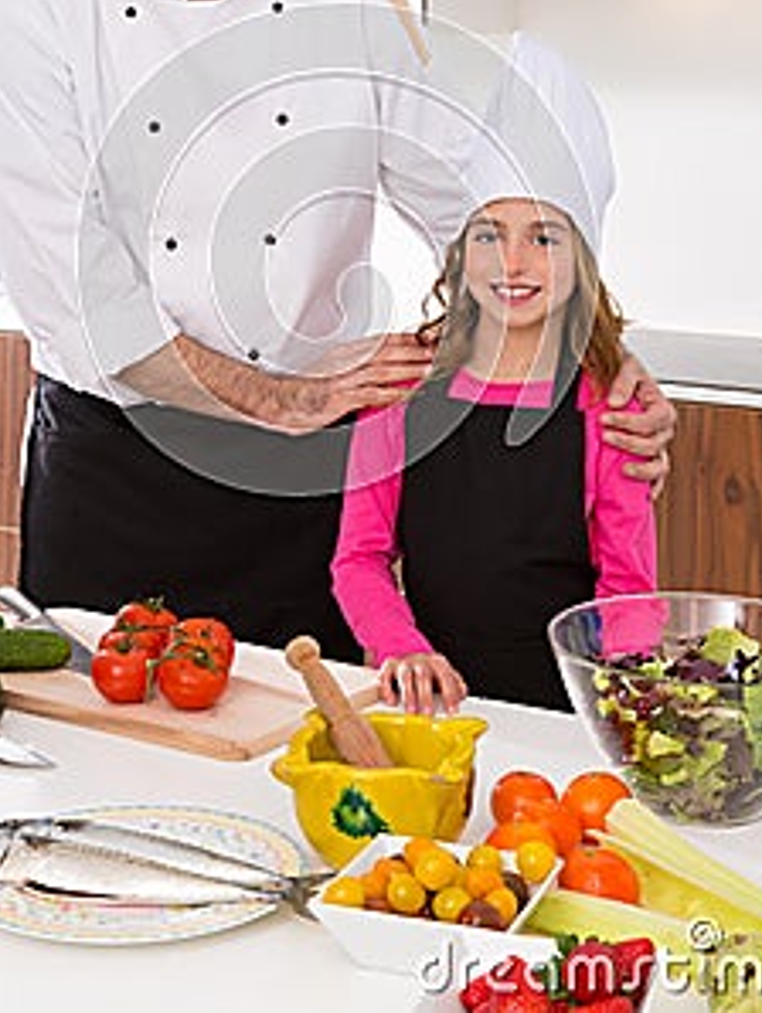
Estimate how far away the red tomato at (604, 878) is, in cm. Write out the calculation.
Endpoints: (560, 871), (639, 887)
Actual size ≈ 4.4 cm
Apparent size = √((639 - 560)² + (887 - 871)²) = 81 px
Focal length ≈ 2180 px
Distance from the camera = focal length · actual size / apparent size = 2180 · 4.4 / 81 = 118.4 cm
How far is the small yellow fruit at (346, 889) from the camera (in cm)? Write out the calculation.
Endpoints: (321, 896), (366, 896)
Actual size ≈ 2.4 cm
Apparent size = 366 - 321 = 45 px
Distance from the camera = focal length · actual size / apparent size = 2180 · 2.4 / 45 = 116.3 cm
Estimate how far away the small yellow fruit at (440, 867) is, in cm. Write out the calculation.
Endpoints: (446, 847), (424, 887)
Actual size ≈ 2.5 cm
Apparent size = √((446 - 424)² + (887 - 847)²) = 46 px
Distance from the camera = focal length · actual size / apparent size = 2180 · 2.5 / 46 = 118.5 cm
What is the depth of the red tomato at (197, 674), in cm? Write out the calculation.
Endpoints: (155, 678), (229, 678)
Actual size ≈ 5.4 cm
Apparent size = 229 - 155 = 74 px
Distance from the camera = focal length · actual size / apparent size = 2180 · 5.4 / 74 = 159.1 cm
